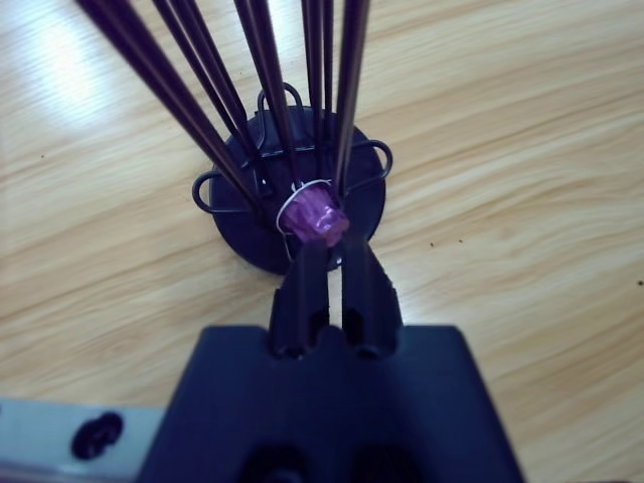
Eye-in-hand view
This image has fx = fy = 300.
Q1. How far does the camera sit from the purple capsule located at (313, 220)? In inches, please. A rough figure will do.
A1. Around 6 inches.

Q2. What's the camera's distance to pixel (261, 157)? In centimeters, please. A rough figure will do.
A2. Somewhere near 18 centimeters.

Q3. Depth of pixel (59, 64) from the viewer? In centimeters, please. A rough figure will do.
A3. Approximately 20 centimeters.

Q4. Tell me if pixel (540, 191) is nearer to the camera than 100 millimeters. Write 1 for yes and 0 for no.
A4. 0

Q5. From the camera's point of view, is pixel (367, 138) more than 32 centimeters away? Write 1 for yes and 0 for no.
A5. 0

